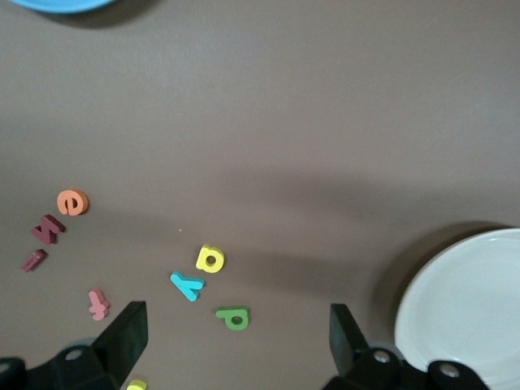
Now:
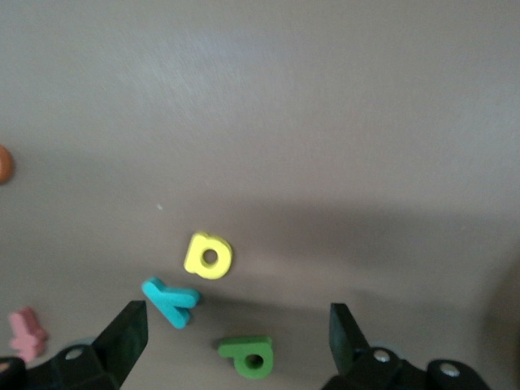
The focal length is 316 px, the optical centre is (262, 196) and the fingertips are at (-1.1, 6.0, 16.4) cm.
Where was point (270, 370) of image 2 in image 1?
[246, 325]
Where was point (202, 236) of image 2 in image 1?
[206, 248]
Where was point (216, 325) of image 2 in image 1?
[214, 298]
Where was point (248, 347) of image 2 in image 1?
[233, 312]
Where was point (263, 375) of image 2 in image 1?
[242, 328]
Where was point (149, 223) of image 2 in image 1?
[174, 239]
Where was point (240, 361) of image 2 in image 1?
[229, 320]
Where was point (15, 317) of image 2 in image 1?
[91, 293]
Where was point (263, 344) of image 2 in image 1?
[243, 310]
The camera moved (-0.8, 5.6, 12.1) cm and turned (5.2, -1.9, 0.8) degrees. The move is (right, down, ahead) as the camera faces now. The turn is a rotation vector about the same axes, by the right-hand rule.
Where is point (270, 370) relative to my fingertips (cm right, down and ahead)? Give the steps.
In image 1: (246, 325)
Lens distortion: small, but the shift is too small to rely on once the turn is undone
Depth by eye: about 19.1 cm
Right of the camera: about 0.5 cm
Down from the camera: about 10.7 cm
From the fingertips = (right, down, depth) - fingertips = (0.5, 10.7, 19.1) - (-1.1, 6.0, 16.4) = (1.6, 4.7, 2.7) cm
Is that point where the fingertips would close? no
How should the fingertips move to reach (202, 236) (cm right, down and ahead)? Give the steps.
In image 1: (206, 248)
Lens distortion: small
Without the rotation = (206, 248) rotated by (-5.2, 1.9, -0.8) degrees = (217, 278)
Disparity in y = 278 - 236 = 42 px
Pixels from centre = 278 - 196 = 82 px
Depth = (focal length * move down - pixels from centre * move ahead) / disparity = (316 * 5.6 - 82 * 12.1) / 42 = (1769.6 - 992.2) / 42 = 777.4 / 42 = 18.5 cm
Right of the camera = (x - centre x) * depth / focal length = (202 - 262) * 18.5 / 316 = -3.5 cm
Down from the camera = (y - centre y) * depth / focal length = (236 - 196) * 18.5 / 316 = 2.3 cm
From the fingertips = (right, down, depth) - fingertips = (-3.5, 2.3, 18.5) - (-1.1, 6.0, 16.4) = (-2.4, -3.7, 2.1) cm
Is that point where the fingertips would close? no
